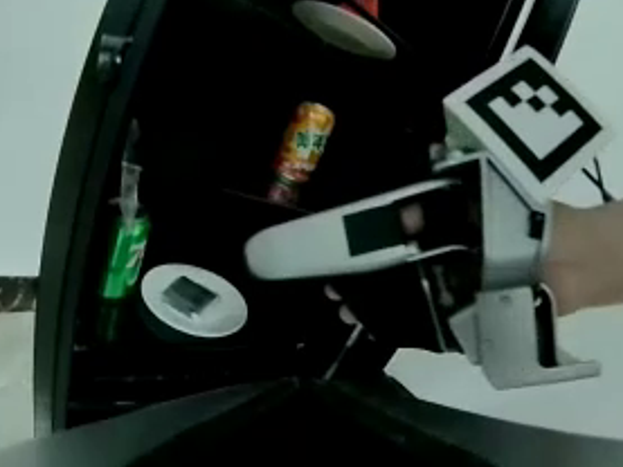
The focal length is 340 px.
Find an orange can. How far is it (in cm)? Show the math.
Position in the image: (304, 149)
Edge pixels: (280, 202), (319, 104)
Size in the image = √((319 - 280)² + (202 - 104)²) = 105 px
Actual size ≈ 14.5 cm
Depth = focal length · actual size / size in the image = 340 · 14.5 / 105 = 47.0 cm
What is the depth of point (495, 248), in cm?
13.1
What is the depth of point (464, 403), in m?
0.664
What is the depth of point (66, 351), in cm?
24.6
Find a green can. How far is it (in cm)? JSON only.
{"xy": [124, 257], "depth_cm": 36.1}
